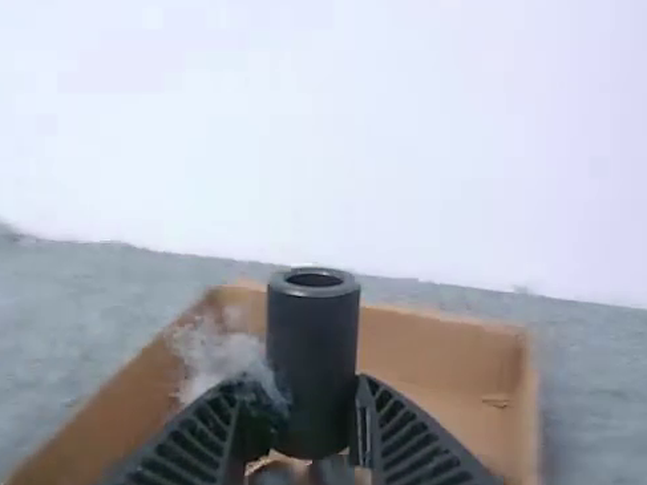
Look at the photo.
(1) If you stretched a string from the point at (562, 178) straight to the black sleeve at (314, 350), how long would it be?
Solution: 11.2in
(2) Say how much deeper the point at (562, 393) sits than the black sleeve at (314, 350).
Solution: 6.9in
(3) Check which of the point at (16, 339) and the point at (1, 449) is farther from the camera.
Solution: The point at (16, 339)
(4) Need to know if the point at (562, 178) is further from the camera than the point at (298, 300).
Solution: Yes
(5) The point at (181, 214) is how far from the camera?
Solution: 17.5in
